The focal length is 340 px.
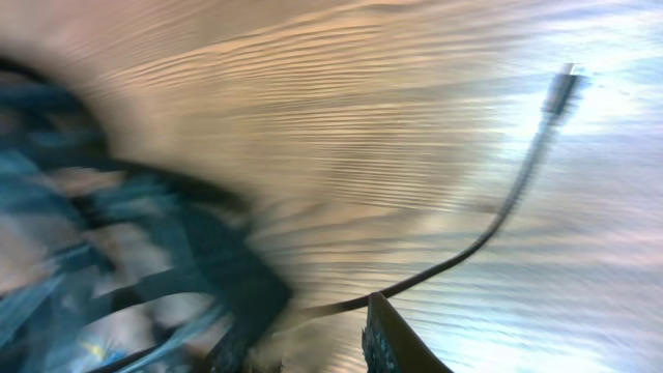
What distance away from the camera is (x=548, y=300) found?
209mm

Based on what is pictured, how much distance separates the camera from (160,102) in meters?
0.424

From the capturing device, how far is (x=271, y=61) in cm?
31.8

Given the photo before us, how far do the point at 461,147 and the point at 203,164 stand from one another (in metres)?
0.280

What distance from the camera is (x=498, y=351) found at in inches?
8.95

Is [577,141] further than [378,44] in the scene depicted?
No

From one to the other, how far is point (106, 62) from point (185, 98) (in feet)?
0.676

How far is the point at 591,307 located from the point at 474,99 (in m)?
0.144

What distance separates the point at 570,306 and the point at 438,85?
0.164m

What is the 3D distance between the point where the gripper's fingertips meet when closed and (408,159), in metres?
0.177

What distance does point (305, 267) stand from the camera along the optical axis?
314 millimetres

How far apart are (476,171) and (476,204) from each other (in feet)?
0.074

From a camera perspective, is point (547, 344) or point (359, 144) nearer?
point (547, 344)

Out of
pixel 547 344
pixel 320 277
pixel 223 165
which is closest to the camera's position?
pixel 547 344

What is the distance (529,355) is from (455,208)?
0.346 feet

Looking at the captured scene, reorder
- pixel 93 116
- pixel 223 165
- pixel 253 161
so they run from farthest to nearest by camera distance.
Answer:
pixel 93 116 > pixel 223 165 > pixel 253 161

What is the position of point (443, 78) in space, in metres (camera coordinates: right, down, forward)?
(0.080, -0.074, 0.234)

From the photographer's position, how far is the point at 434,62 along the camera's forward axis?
23.7 centimetres

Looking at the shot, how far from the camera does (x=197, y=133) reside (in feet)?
1.270

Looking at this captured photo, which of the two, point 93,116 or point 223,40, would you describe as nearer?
point 223,40

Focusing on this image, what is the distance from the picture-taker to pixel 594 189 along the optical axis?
0.633 feet

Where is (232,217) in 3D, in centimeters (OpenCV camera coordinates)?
(-10.3, 3.5, 36.2)

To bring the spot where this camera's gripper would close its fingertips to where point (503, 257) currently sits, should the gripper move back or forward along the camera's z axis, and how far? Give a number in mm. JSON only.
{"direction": "forward", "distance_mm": 127}

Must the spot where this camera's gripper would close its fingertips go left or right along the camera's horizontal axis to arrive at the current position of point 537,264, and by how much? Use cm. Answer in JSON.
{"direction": "right", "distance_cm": 13.2}

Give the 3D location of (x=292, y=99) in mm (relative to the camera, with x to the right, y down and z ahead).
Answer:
(-33, -77, 307)

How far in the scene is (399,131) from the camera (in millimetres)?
255

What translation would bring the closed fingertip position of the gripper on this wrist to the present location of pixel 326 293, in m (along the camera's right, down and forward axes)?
(-0.001, 0.063, 0.207)
